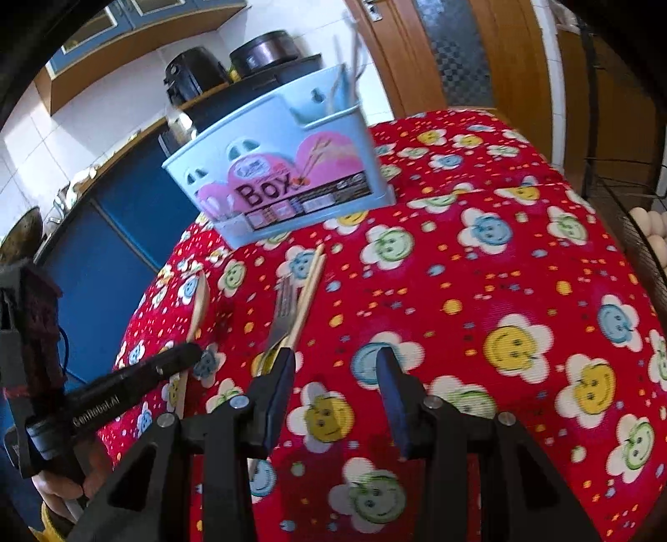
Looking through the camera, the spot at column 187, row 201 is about 0.62 metres away.
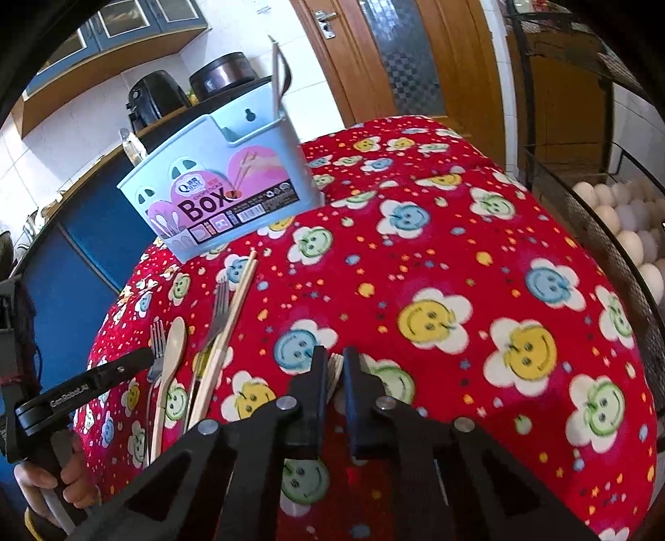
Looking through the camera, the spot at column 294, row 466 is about 0.09 metres away.
